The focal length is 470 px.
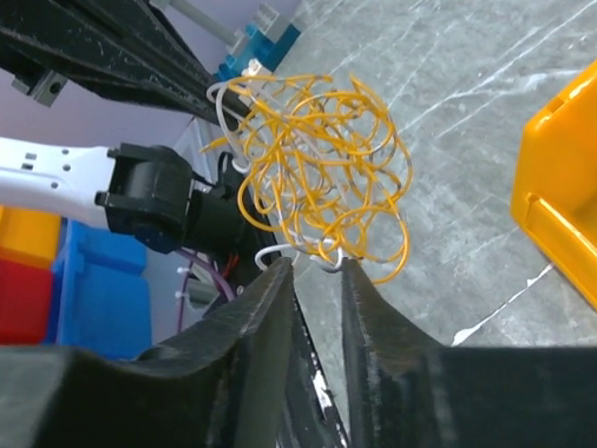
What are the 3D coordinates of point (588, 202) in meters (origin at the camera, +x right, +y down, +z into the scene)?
(0.168, -0.013, 0.255)

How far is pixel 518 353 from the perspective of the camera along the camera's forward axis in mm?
33

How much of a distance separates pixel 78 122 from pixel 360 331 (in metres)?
0.72

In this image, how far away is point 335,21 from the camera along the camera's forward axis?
0.54 metres

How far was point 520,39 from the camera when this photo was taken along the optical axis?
1.083 ft

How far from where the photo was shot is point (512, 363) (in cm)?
3.2

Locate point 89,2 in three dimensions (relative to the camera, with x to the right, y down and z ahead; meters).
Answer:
(-0.075, -0.080, 0.170)

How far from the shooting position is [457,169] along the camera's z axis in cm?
33.8

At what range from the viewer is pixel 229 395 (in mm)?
71

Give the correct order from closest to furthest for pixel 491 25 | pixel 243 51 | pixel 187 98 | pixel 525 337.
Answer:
1. pixel 187 98
2. pixel 525 337
3. pixel 491 25
4. pixel 243 51

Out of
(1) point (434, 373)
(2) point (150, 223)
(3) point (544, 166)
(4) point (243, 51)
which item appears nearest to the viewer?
(1) point (434, 373)

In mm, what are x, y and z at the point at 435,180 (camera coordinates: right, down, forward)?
(106, -33, 349)

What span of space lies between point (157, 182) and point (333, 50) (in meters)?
0.25

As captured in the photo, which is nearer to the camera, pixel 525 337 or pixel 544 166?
pixel 544 166

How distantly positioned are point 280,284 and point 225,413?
0.06 metres

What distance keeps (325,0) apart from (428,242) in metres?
0.38

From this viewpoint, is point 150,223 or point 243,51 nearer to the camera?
point 150,223

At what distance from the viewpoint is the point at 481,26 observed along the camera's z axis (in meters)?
0.36

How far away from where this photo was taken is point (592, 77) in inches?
7.83

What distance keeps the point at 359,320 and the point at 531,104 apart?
0.919ft

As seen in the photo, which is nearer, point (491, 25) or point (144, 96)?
point (144, 96)

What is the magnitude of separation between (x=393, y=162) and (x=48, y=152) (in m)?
0.30

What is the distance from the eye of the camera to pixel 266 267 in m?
0.47
